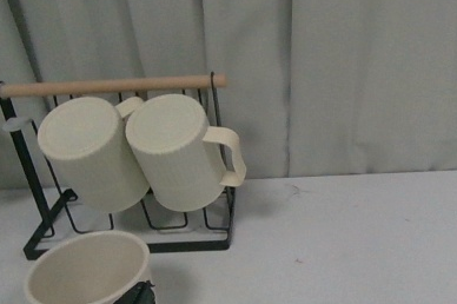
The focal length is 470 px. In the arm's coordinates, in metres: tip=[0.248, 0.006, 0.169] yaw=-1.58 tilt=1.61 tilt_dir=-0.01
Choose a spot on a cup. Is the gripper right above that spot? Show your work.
Cup: pixel (172, 140)
Where the gripper would land: below the picture
Gap right in the picture ≈ -0.120 m
Gap up in the picture ≈ 0.305 m
Picture right, in the arm's axes = (cos(yaw), sin(yaw)) = (cos(-1.58), sin(-1.58)) = (-0.009, -1.000)
Picture up, in the arm's axes = (-sin(yaw), cos(yaw)) = (1.000, -0.009)
Move = gap right × picture right + gap up × picture up = -0.120 × (-0.009, -1.000) + 0.305 × (1.000, -0.009) = (0.306, 0.117) m
Target = tip + move = (0.248, 0.006) + (0.306, 0.117) = (0.554, 0.123) m
Distance to move = √(0.306² + 0.117²) = 0.328 m
Lined up (within 0.02 m)? 0.328 ≥ 0.02, so no
